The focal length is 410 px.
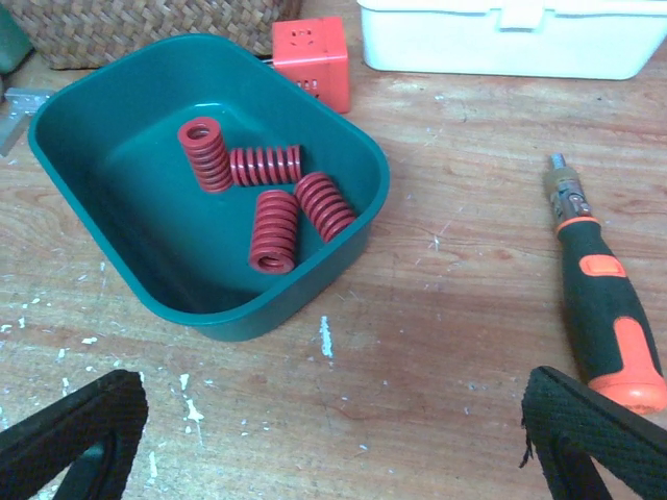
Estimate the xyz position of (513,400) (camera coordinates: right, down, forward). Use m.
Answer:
(0.105, 0.088, 0.231)

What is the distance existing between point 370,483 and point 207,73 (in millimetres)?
329

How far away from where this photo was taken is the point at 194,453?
0.225 m

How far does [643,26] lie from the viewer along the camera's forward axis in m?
0.319

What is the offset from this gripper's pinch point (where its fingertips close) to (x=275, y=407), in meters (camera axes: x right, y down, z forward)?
(-0.033, 0.060, 0.140)

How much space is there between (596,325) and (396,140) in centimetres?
20.3

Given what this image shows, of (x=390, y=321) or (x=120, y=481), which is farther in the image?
(x=390, y=321)

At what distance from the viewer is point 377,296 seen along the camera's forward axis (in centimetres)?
26.9

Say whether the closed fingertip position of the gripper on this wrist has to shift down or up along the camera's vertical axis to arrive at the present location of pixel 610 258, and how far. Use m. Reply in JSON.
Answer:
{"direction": "up", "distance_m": 0.026}

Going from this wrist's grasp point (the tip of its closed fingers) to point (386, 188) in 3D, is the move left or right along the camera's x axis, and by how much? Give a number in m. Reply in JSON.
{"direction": "right", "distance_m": 0.031}

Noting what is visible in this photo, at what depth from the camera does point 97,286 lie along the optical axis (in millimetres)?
284

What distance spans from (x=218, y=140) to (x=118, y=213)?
103mm

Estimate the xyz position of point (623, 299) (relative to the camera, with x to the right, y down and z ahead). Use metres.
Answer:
(0.163, 0.029, 0.222)

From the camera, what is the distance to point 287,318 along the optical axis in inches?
9.91

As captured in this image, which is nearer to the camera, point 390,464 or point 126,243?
point 390,464

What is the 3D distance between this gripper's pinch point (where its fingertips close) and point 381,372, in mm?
156

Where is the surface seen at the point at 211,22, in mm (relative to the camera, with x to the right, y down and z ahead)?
(-108, -205, 365)

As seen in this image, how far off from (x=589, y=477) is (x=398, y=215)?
0.235 m

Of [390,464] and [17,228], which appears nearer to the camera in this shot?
[390,464]

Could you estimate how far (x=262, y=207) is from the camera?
0.900 feet

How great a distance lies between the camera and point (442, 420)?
0.227m

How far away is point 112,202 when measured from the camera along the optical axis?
1.044ft

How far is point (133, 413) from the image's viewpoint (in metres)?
0.092

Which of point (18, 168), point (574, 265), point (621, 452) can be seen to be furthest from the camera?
point (18, 168)

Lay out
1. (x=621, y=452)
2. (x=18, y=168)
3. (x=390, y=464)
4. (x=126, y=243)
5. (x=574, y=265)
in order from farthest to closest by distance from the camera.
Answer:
1. (x=18, y=168)
2. (x=126, y=243)
3. (x=574, y=265)
4. (x=390, y=464)
5. (x=621, y=452)

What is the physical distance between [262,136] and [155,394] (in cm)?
21.6

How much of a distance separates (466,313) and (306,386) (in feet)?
0.364
